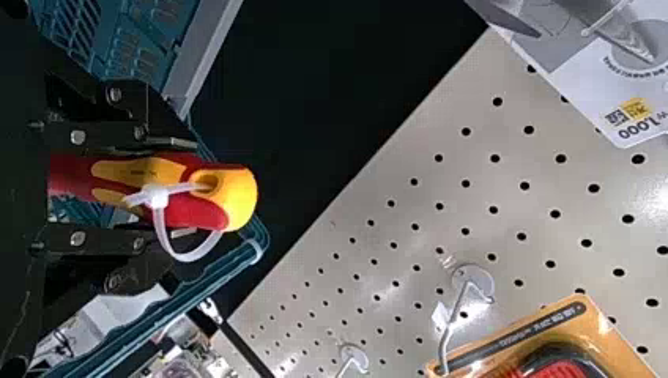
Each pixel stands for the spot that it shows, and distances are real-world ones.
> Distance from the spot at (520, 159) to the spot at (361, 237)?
15.1 cm
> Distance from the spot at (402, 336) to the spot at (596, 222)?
20.1 cm
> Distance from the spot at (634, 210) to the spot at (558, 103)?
8.7 cm
